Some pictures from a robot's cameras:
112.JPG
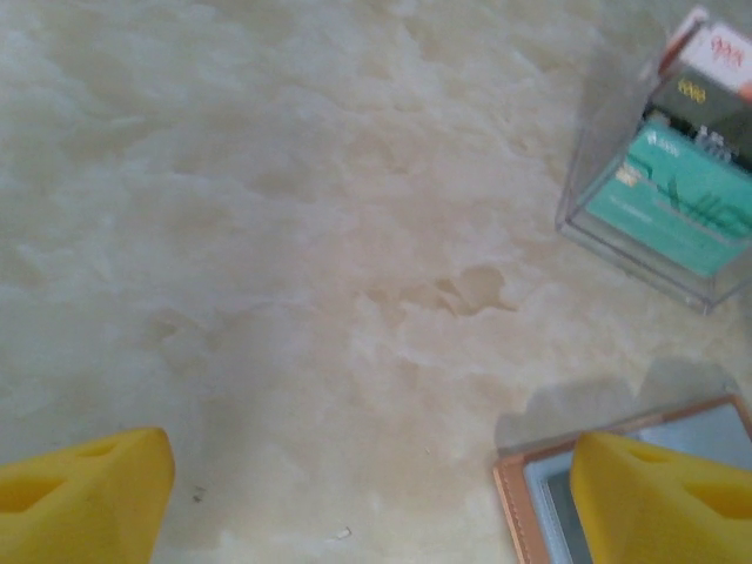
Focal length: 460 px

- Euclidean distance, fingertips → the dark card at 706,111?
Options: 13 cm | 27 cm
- 27 cm
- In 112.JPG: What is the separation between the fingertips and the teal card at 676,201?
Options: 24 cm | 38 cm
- 24 cm
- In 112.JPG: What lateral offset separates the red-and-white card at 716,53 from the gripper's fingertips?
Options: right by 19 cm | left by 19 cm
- right by 19 cm
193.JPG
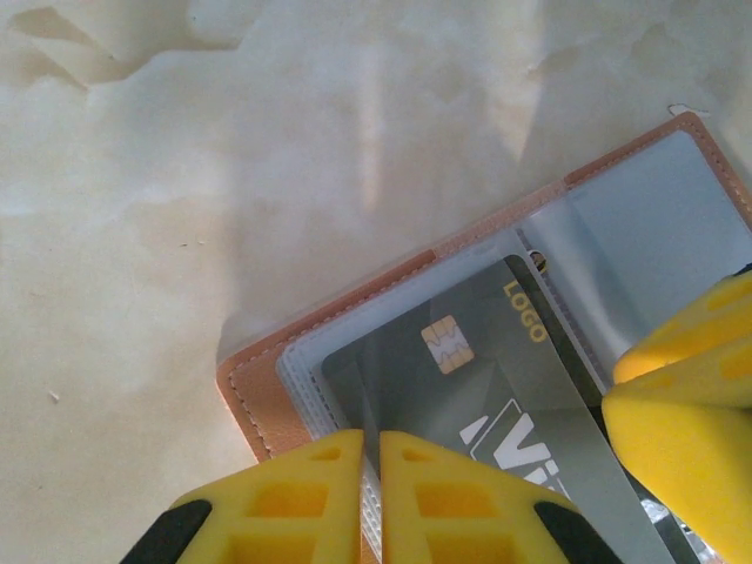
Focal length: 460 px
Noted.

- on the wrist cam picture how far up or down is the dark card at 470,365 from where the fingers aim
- Up by 1 cm
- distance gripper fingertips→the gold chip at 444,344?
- 3 cm
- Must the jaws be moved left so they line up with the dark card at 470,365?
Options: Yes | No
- No
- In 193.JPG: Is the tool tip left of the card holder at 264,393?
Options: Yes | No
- No
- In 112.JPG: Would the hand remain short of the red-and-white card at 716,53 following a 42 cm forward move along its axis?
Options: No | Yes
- No
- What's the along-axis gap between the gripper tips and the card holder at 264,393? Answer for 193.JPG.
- 1 cm
